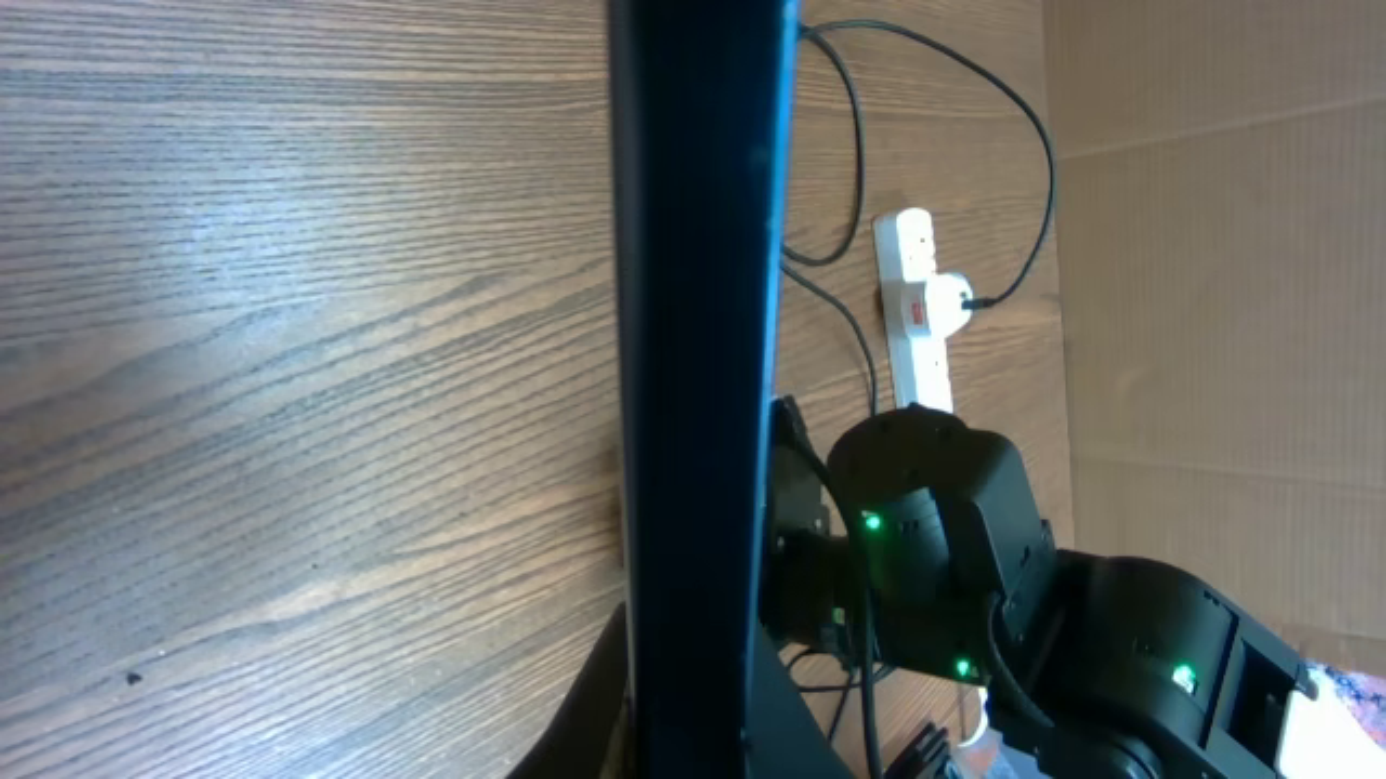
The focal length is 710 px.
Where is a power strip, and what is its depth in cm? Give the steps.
Position in the image: (925, 293)
Endpoints: (884, 315), (961, 305)
Span in the image = sqrt((961 - 884)^2 + (315 - 305)^2) = 78 px
True span ≈ 6.2 cm
Depth = focal length * true span / span in the image = 710 * 6.2 / 78 = 56.4 cm
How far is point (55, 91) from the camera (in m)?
0.24
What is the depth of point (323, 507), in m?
0.31
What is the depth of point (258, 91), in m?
0.28
